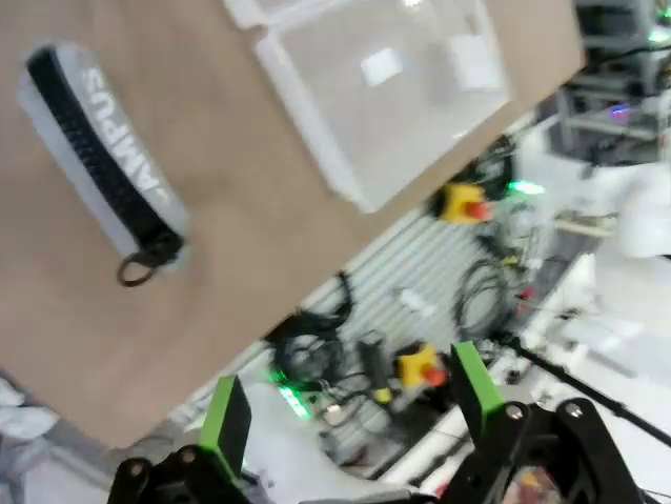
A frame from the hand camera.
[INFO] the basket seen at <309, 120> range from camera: 33.5 cm
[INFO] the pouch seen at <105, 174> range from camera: 23.6 cm
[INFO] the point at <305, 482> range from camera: 44.8 cm
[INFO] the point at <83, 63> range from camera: 24.2 cm
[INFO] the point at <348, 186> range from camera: 38.6 cm
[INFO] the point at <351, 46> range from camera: 40.3 cm
